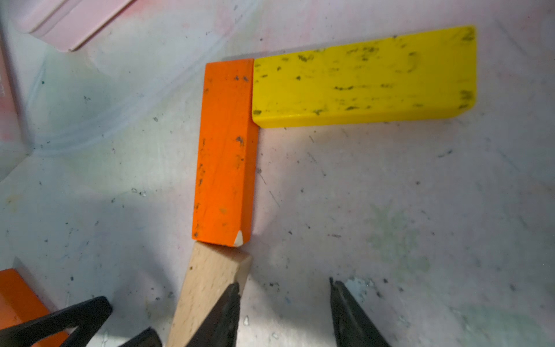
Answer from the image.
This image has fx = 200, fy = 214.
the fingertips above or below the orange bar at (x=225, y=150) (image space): below
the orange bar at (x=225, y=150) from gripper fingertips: 2.8 inches
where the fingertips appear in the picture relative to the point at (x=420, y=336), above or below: above
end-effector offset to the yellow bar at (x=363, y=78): right by 1.3 inches / up by 3.4 inches / forward by 1.1 inches
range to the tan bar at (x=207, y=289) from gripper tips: 1.5 inches
